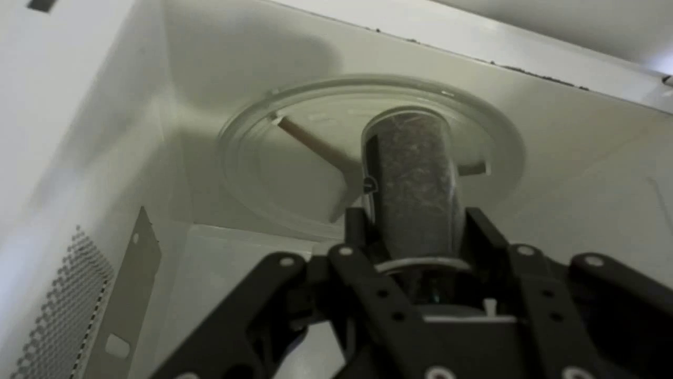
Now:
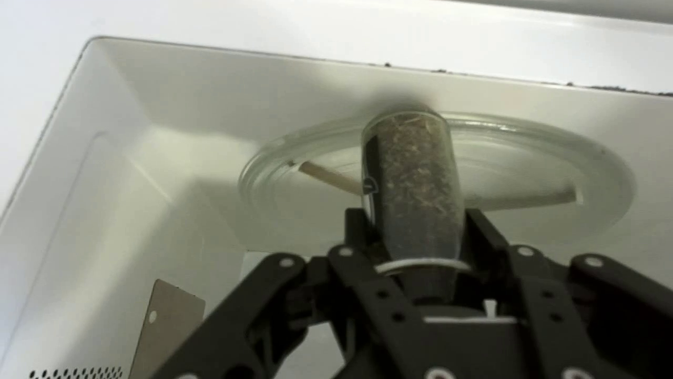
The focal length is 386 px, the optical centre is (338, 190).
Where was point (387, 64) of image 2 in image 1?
[377, 30]
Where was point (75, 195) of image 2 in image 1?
[124, 92]
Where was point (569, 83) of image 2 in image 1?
[491, 62]
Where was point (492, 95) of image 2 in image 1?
[442, 66]
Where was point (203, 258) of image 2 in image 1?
[168, 211]
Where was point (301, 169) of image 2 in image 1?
[280, 124]
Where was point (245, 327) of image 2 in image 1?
on the gripper
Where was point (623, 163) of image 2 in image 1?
[519, 136]
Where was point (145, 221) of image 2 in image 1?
[147, 146]
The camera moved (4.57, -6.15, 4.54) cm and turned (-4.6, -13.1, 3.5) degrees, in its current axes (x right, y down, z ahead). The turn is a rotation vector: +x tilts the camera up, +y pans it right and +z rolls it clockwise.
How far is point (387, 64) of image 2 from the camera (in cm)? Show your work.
Same point in image 1: (377, 30)
Lens distortion: small
Without the rotation = (377, 30) rotated by (4.6, 13.1, -3.5) degrees = (461, -22)
Shift in y = -22 - 64 = -86 px
Pixels from centre = -22 - 190 = -212 px
Depth = (focal length * move down - pixels from centre * move ahead) / shift = (386 * (-6.15) - (-212) * 4.54) / (-86) = (-2373.9 - (-962.48)) / (-86) = -1411.42 / (-86) = 16.4 cm
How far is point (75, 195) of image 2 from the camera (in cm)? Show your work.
Same point in image 1: (124, 92)
Lens distortion: small
Without the rotation = (124, 92) rotated by (4.6, 13.1, -3.5) degrees = (219, 79)
Shift in x = 219 - 75 = 144 px
Pixels from centre = 219 - 338 = -119 px
Depth = (focal length * move right - pixels from centre * move ahead) / shift = (386 * 4.57 - (-119) * 4.54) / 144 = (1764.02 - (-540.26)) / 144 = 2304.28 / 144 = 16.0 cm
